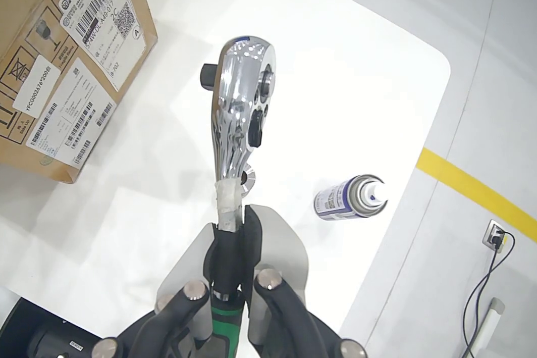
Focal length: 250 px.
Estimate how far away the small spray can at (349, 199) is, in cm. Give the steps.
True size ≈ 4.2 cm
Endpoints: (347, 179), (352, 218)
Size in pixels = sqrt((352 - 347)^2 + (218 - 179)^2) = 39 px
Distance from the camera = focal length * true size / size in pixels = 250 * 4.2 / 39 = 26.9 cm
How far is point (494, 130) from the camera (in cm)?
104.3
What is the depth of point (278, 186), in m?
0.333
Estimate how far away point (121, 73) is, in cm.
30.1
